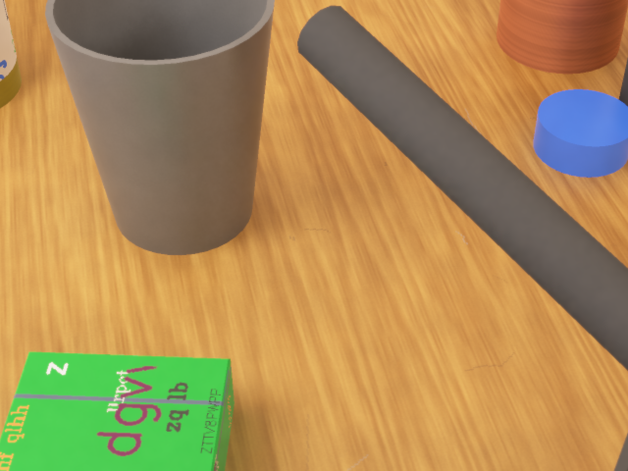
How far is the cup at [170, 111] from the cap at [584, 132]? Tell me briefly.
Close to 21.2cm.

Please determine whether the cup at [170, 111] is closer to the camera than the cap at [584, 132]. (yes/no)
Yes.

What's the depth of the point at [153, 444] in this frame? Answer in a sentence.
It's roughly 38.7cm from the lens.

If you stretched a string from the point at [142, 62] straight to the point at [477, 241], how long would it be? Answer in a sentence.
My estimate is 17.7cm.

